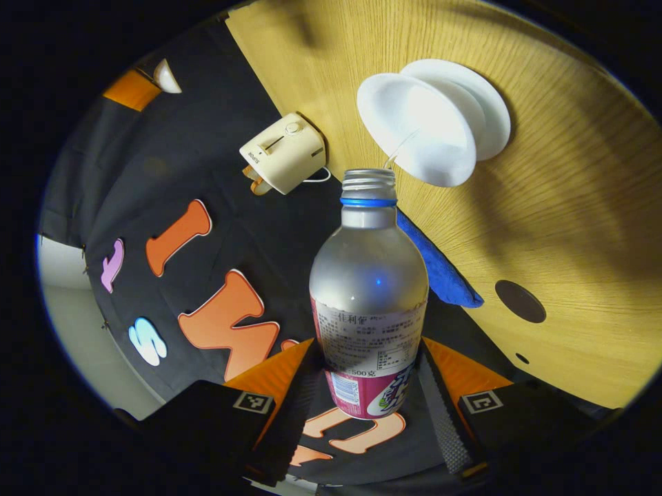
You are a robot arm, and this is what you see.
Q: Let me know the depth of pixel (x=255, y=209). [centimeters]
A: 51.8
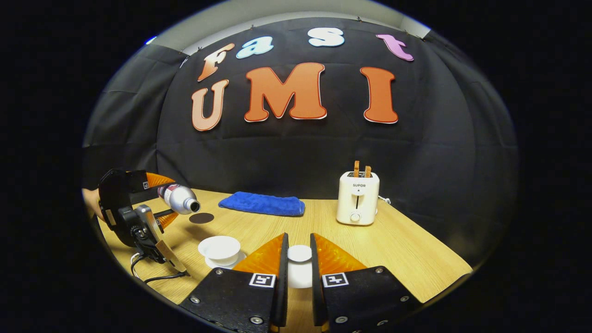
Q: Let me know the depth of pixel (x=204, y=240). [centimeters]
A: 20.1
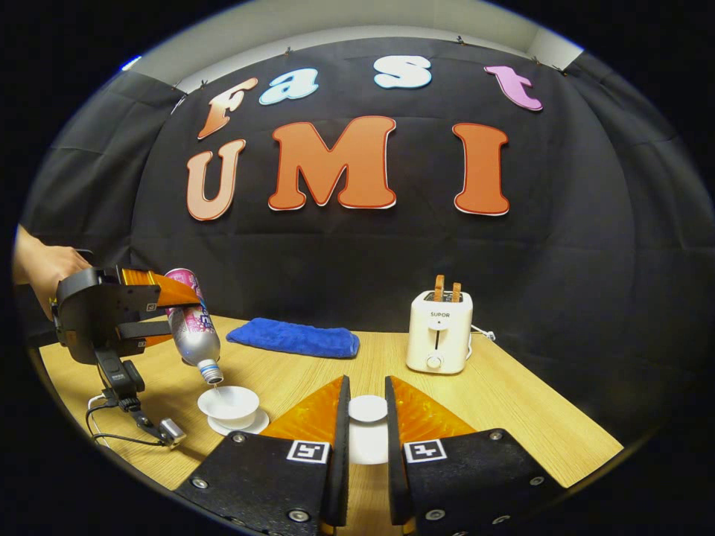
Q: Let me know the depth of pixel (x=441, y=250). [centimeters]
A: 52.5
